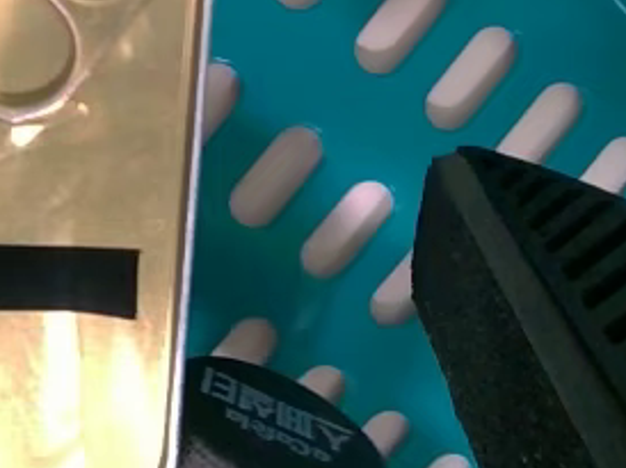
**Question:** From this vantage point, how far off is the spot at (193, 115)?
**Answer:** Approximately 103 mm.

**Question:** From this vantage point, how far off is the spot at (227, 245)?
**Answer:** Approximately 174 mm.

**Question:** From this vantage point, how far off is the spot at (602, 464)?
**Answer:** Approximately 77 mm.

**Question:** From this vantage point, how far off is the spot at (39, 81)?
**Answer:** Approximately 98 mm.

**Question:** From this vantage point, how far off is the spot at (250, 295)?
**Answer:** Approximately 179 mm.

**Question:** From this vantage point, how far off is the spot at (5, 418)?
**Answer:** Approximately 109 mm.

